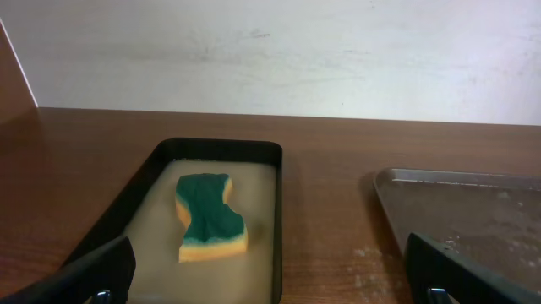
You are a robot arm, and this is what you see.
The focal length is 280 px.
Query: Distance of the surface at (382, 100) from the lens?
Result: approx. 0.609 m
Query: Distance of the surface at (307, 196) from the lens?
Result: approx. 0.385 m
Query: Distance of the surface at (2, 207) from the lens?
Result: approx. 0.348 m
